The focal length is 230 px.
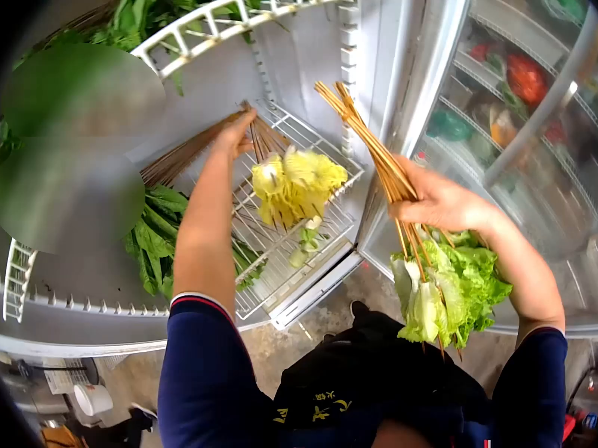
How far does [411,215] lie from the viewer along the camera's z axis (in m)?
0.21

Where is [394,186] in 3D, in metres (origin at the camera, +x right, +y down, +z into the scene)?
(0.110, -0.044, 0.247)

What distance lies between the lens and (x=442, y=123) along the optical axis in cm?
106.8

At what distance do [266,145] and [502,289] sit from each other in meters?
0.50

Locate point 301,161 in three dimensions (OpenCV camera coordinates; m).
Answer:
(0.003, -0.104, 0.373)

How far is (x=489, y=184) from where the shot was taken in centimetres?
101.3

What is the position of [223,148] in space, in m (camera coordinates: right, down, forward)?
(-0.125, -0.122, 0.347)

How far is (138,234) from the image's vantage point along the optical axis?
306 millimetres

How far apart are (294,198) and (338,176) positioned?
8.2cm

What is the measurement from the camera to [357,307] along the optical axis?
1.30 meters

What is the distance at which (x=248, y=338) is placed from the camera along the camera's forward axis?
52.29 inches

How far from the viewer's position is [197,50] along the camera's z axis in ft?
0.31

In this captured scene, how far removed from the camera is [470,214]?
18.3 centimetres

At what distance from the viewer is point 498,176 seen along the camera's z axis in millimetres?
926
